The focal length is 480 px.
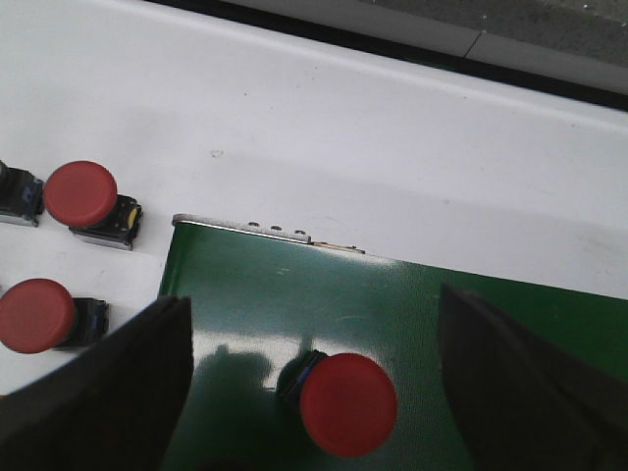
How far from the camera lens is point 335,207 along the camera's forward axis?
1.178 feet

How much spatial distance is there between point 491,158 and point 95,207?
292 mm

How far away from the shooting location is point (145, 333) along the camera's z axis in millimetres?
92

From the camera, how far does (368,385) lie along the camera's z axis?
17.6cm

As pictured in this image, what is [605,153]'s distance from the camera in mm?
404

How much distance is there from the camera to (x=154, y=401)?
0.093 metres

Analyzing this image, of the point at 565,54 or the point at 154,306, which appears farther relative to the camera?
the point at 565,54

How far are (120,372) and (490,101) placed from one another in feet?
1.280

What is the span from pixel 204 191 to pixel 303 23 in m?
0.166

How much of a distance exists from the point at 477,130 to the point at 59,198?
308 mm

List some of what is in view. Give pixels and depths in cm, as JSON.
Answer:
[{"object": "white tabletop", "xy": [344, 128], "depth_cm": 38.1}, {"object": "red button", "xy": [346, 402], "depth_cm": 17.4}]

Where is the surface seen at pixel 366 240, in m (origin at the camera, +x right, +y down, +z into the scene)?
(0.038, 0.020, 0.354)

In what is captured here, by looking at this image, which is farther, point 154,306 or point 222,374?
point 222,374

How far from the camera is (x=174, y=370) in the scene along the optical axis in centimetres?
10.3

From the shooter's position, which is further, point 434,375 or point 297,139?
point 297,139

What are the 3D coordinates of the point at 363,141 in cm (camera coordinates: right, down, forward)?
(3.8, -5.7, 37.9)

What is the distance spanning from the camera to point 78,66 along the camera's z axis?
36.7 centimetres

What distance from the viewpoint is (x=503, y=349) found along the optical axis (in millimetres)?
90
